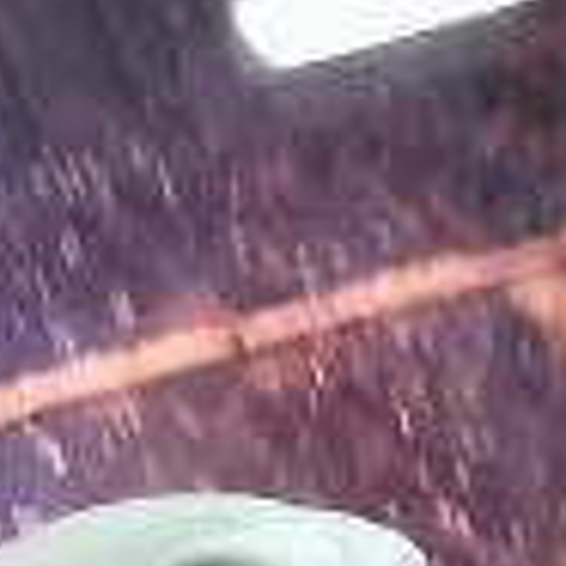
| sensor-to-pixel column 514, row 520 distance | 30 in |
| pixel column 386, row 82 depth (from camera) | 39 in |
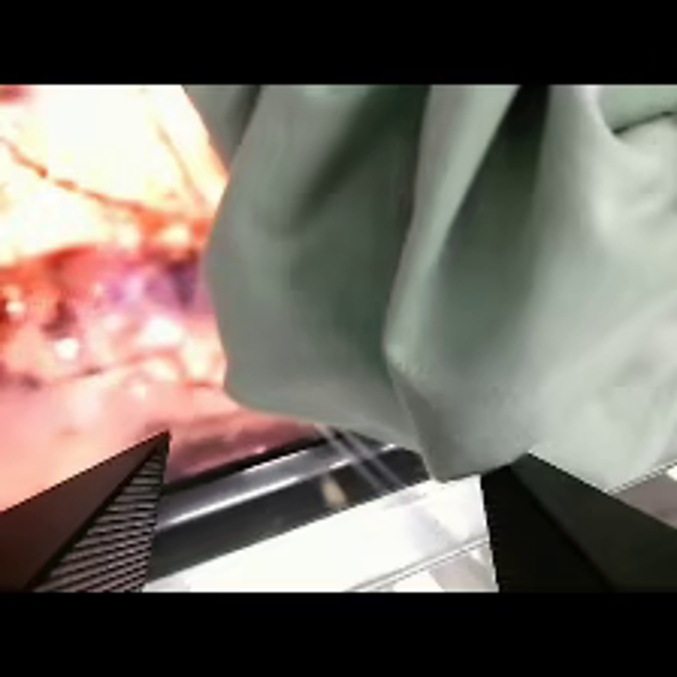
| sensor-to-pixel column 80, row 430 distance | 9 in |
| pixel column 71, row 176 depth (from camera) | 9 in |
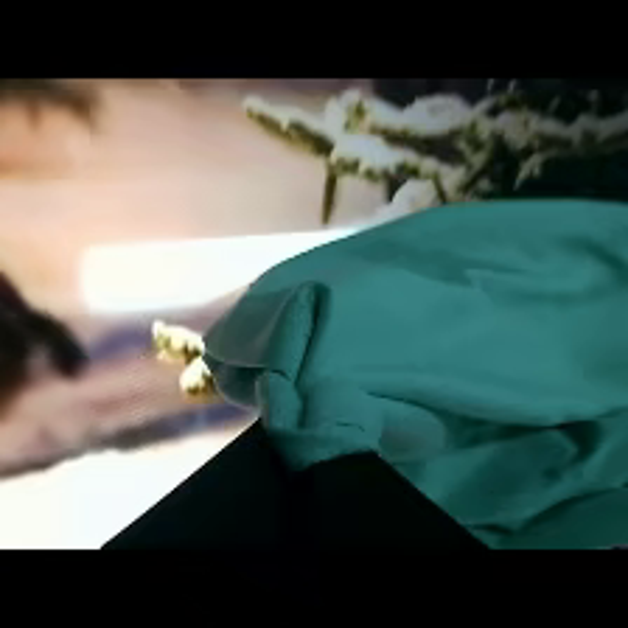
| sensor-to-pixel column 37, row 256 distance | 12 in |
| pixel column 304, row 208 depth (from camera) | 14 in |
